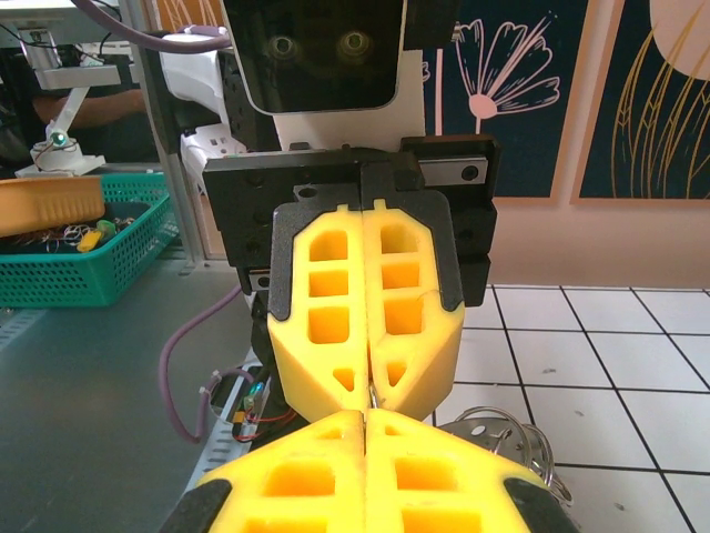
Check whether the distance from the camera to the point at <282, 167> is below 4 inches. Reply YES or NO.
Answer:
NO
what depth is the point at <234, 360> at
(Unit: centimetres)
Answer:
54.3 centimetres
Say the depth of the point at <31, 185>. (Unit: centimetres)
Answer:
58.1 centimetres
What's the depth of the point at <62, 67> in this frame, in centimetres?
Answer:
69.7 centimetres
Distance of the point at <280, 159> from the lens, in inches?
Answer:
5.7 inches
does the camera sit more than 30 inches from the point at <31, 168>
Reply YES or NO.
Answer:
YES
